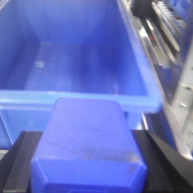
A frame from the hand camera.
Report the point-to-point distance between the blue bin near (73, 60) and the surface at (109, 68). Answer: ~12.2cm.
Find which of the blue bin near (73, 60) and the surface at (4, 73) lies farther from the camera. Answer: The blue bin near (73, 60).
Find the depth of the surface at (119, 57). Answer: ~54.2cm.
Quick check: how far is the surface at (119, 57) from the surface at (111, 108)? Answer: ~45.3cm.
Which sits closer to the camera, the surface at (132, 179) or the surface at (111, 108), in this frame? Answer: The surface at (132, 179).
